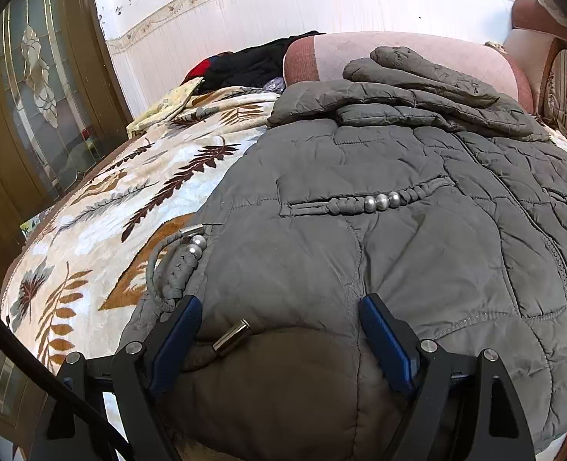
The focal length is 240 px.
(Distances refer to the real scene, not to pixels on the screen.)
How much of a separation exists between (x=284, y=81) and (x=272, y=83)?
0.127 ft

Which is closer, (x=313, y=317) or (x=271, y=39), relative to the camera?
(x=313, y=317)

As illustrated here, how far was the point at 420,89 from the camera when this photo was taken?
0.803 feet

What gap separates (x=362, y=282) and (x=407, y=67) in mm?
363

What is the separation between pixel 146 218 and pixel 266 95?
500 millimetres

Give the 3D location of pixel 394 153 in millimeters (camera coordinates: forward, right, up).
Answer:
(195, 103, 71)

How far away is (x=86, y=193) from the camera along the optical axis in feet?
1.30

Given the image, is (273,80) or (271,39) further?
(271,39)

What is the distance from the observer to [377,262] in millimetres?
117

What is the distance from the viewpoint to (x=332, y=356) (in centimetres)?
8.6

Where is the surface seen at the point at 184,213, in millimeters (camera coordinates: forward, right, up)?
(224, -99, 17)

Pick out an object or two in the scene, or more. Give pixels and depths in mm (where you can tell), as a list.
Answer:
- glazed wooden door (39, 91)
- grey quilted jacket (399, 265): 109 mm
- leaf-patterned blanket (101, 223): 269 mm

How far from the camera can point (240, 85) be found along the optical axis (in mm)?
636

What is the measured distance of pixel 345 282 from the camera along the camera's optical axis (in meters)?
0.11

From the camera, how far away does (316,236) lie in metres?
0.14

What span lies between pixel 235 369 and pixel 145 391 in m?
0.04

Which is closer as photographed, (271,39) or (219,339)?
(219,339)

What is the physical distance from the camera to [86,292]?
0.547 ft
